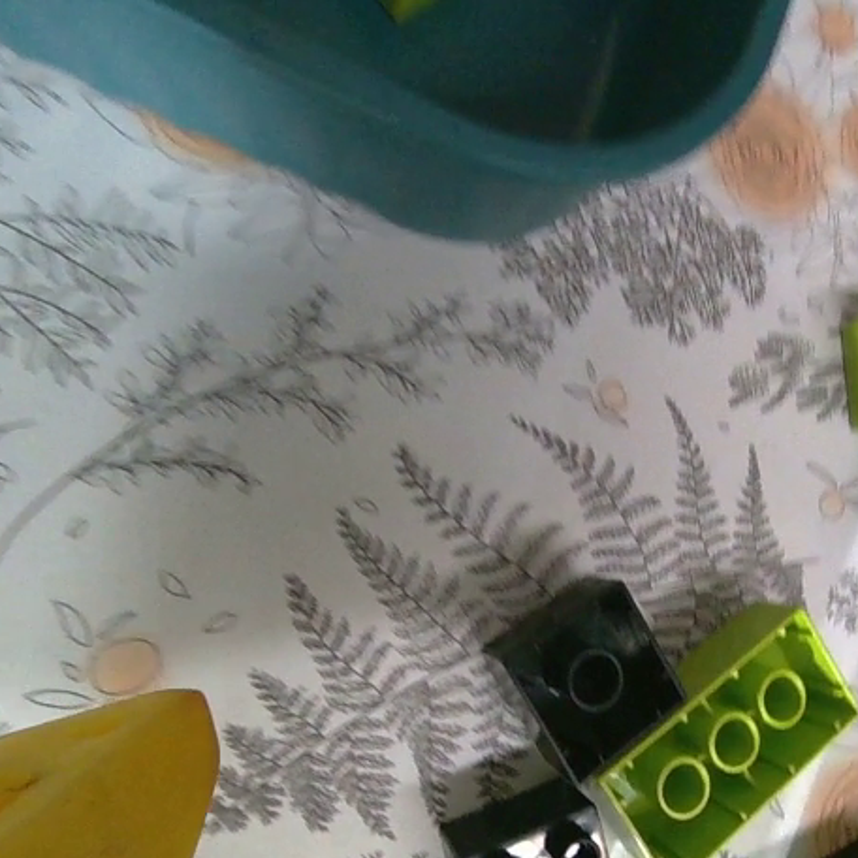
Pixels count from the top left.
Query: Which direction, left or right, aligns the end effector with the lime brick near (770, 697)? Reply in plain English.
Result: Confirmed: right.
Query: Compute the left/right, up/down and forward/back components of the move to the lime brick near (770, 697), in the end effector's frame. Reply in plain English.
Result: The hand-frame displacement from the fingertips to the lime brick near (770, 697) is 56 mm to the right, 57 mm down and 63 mm forward.
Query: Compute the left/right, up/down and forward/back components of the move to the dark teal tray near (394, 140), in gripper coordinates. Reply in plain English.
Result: It's 23 mm to the left, 66 mm up and 56 mm forward.
